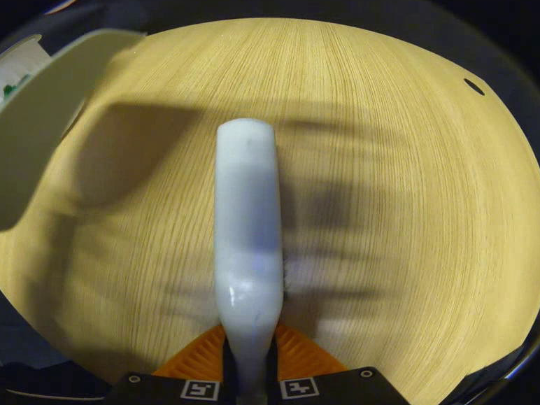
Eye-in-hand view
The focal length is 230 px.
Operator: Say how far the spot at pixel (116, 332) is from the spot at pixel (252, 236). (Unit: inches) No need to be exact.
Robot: 8 inches
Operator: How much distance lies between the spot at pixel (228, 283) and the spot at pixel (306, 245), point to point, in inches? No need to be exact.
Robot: 3 inches
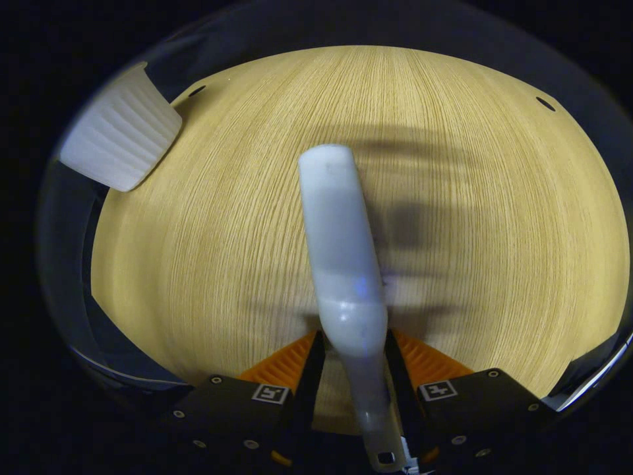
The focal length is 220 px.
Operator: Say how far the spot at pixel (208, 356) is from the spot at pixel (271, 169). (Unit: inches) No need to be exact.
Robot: 9 inches
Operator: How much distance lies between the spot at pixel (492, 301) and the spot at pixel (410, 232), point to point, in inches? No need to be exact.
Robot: 4 inches
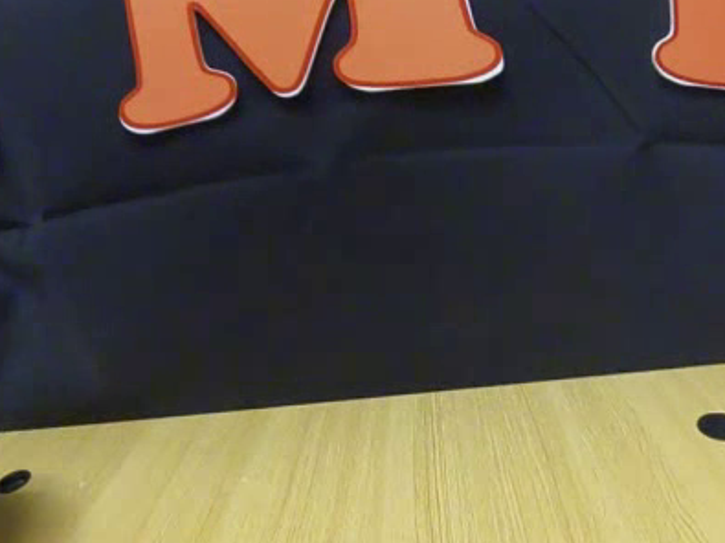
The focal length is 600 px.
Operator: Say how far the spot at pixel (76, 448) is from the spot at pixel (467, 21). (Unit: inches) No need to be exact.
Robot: 29 inches
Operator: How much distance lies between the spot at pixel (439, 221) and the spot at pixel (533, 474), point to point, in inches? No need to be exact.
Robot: 12 inches
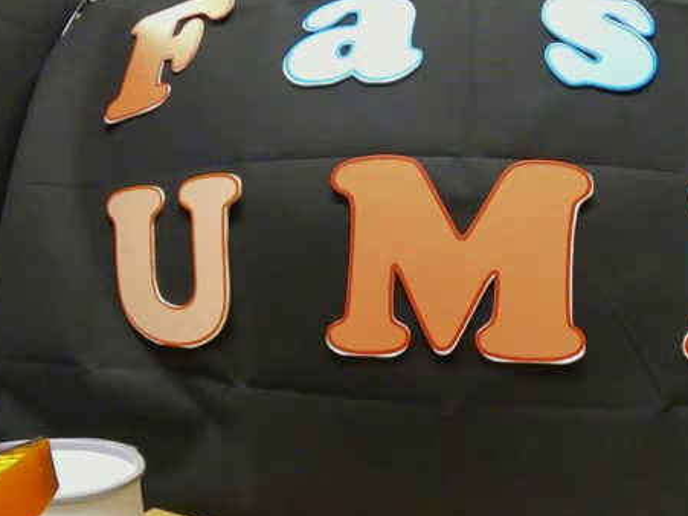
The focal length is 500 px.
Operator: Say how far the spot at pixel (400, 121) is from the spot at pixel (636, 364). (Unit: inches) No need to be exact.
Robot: 18 inches
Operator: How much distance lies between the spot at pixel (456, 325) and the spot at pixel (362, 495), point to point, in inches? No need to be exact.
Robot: 12 inches
